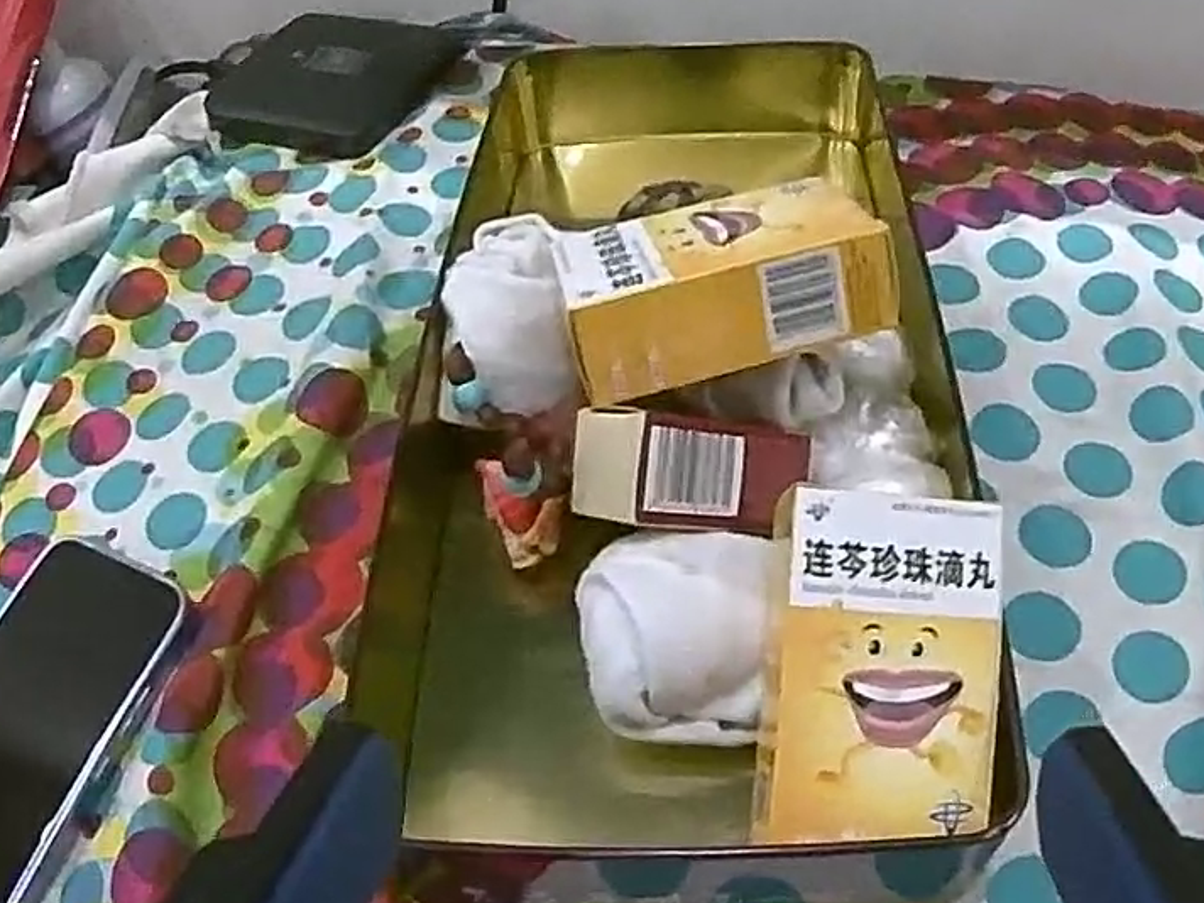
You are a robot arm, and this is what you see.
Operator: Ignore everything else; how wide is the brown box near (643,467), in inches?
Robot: 1.2 inches wide.
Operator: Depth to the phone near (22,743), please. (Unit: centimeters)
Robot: Around 25.7 centimeters.
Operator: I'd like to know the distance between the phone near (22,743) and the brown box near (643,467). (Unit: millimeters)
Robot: Looks like 212 millimeters.
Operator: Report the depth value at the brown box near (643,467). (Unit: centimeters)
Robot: Maybe 25.7 centimeters.
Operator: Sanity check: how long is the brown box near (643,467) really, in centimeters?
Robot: That's around 6.2 centimeters.
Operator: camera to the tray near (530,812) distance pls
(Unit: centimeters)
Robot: It's 25.9 centimeters away.
